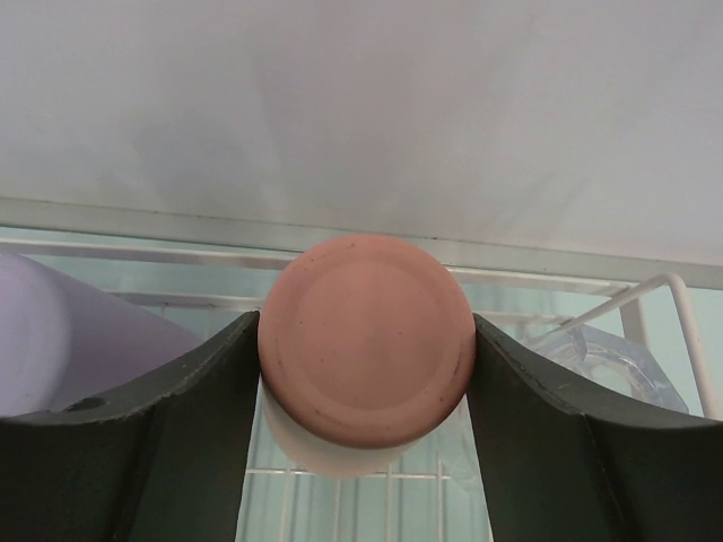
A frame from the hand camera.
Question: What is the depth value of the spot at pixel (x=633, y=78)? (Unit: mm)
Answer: 193

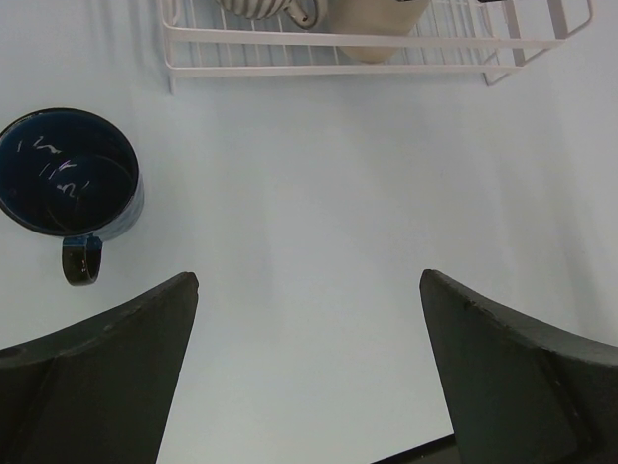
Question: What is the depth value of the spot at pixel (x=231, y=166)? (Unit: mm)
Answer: 380

